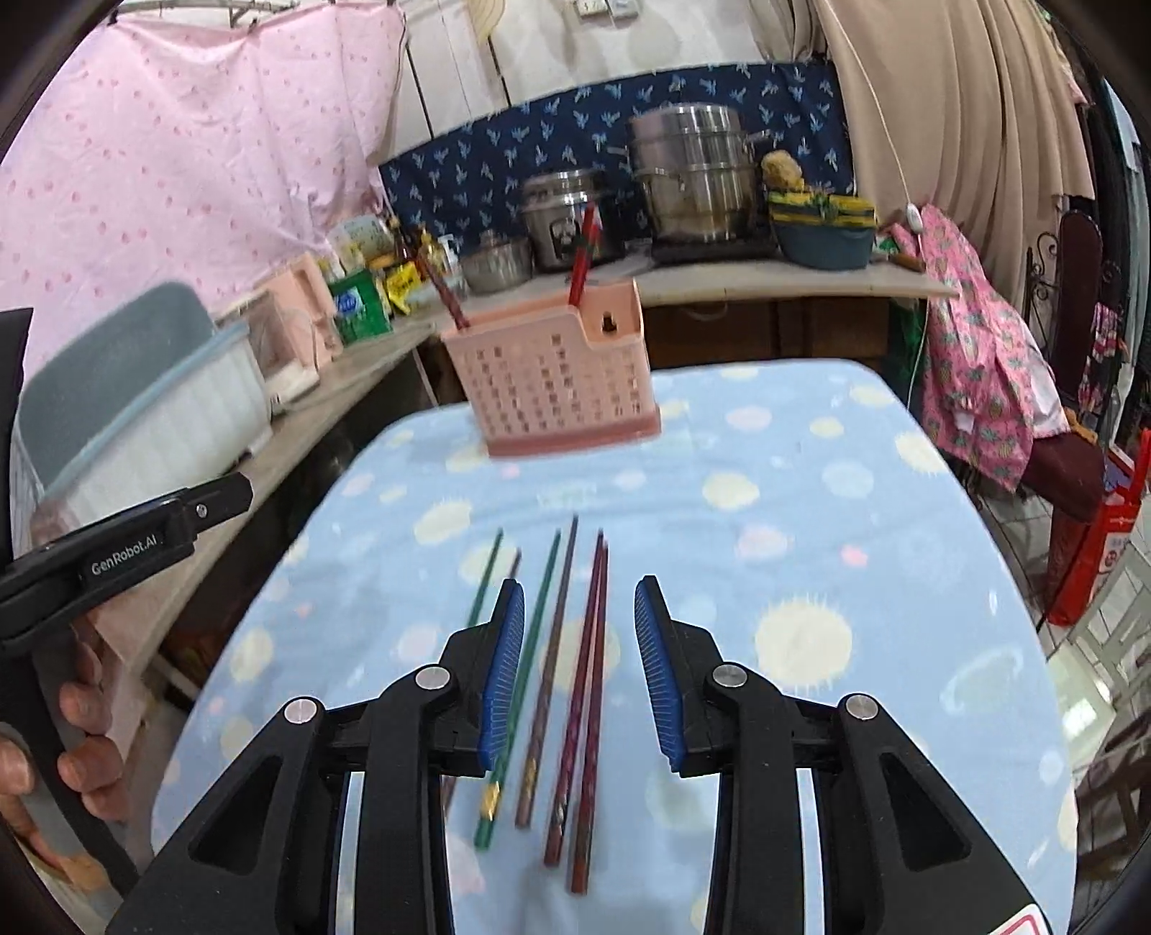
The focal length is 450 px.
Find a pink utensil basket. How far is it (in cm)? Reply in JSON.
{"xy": [549, 381], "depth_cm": 41.4}
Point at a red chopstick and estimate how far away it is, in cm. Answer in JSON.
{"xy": [581, 851], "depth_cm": 16.5}
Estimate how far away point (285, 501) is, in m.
0.778
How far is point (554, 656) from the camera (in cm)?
26.9
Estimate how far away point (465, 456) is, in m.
0.496
